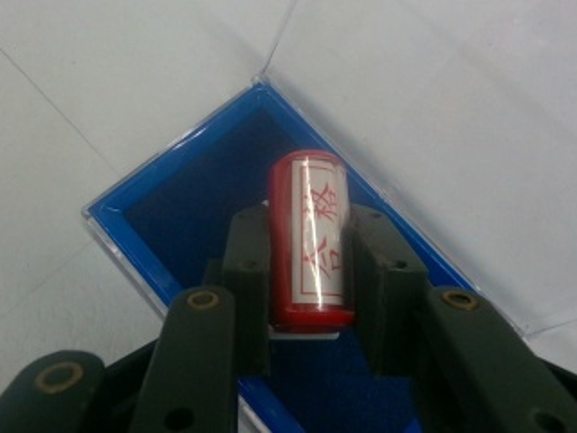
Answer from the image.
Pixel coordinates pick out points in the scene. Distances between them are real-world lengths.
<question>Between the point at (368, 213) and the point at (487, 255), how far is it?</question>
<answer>about 3.6 inches</answer>
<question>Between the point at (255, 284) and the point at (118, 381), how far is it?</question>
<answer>about 1.1 inches</answer>
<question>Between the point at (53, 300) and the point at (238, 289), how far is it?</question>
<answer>about 3.9 inches</answer>
